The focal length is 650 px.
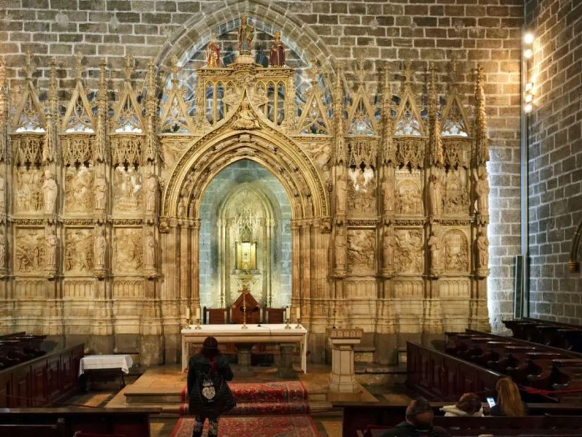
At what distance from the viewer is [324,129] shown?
584 inches

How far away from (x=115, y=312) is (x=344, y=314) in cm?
507

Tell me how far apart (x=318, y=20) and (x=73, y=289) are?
8.82m

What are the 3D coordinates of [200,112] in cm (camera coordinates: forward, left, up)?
(1461, 203, 238)

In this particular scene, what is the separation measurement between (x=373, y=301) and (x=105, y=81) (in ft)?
25.6

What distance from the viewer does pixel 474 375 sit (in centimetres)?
995

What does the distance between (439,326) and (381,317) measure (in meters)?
1.31

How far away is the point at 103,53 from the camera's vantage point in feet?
51.4

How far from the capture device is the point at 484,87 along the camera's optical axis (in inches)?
640

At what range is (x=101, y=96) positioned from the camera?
14.4m

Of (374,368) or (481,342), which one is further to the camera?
(374,368)

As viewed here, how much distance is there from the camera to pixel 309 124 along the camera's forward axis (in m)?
14.8

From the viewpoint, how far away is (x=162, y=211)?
1450cm

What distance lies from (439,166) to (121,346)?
8165mm

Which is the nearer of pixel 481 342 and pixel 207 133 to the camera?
pixel 481 342

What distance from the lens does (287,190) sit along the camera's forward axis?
15.1 meters

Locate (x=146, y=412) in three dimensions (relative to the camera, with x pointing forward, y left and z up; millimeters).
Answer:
(7183, 1610, -2154)

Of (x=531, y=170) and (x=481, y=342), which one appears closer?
(x=481, y=342)

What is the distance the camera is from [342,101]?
14.7 meters

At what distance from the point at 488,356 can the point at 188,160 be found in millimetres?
7628

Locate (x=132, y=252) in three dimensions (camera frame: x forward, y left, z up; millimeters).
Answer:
(14386, 3538, -748)
